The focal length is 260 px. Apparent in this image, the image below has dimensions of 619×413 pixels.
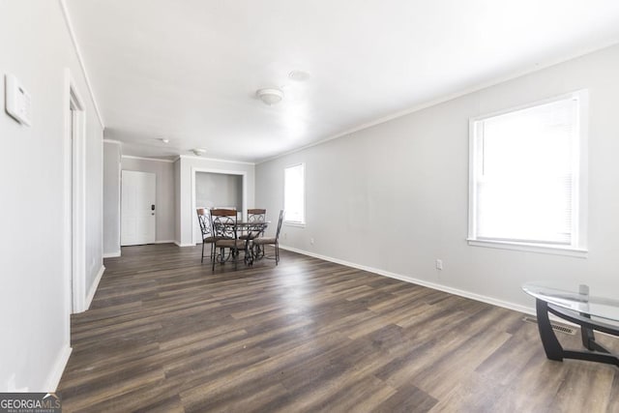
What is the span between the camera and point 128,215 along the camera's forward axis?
6.68 meters

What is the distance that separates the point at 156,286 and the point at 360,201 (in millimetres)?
3246

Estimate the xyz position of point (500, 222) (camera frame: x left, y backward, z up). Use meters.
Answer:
(-2.09, -2.84, -0.18)

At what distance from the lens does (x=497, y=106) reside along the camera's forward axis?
2.82 meters

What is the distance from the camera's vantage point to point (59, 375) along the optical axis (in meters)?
1.57

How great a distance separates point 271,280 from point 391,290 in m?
1.63

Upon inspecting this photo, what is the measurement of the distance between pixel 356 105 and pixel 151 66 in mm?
2401

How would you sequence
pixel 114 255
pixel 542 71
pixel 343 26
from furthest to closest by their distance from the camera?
pixel 114 255
pixel 542 71
pixel 343 26

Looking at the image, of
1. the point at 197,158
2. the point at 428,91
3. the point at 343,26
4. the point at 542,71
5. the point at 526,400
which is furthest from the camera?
the point at 197,158

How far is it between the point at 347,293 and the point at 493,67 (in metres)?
2.86

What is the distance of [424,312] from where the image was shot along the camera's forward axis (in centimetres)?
262

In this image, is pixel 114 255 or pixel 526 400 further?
pixel 114 255

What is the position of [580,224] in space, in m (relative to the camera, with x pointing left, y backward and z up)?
(-2.39, -2.29, -0.16)

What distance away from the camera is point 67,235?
1774mm

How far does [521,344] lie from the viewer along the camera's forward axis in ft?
6.63

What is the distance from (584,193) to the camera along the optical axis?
7.46 feet

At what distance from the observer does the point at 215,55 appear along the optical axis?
92.5 inches

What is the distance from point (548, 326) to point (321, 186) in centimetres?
396

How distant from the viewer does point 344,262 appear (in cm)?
474

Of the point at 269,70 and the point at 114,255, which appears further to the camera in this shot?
the point at 114,255

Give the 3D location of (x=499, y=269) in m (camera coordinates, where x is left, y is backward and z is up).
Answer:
(-2.06, -2.82, -0.68)

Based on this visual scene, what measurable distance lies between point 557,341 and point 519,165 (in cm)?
170

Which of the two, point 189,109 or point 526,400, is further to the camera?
point 189,109
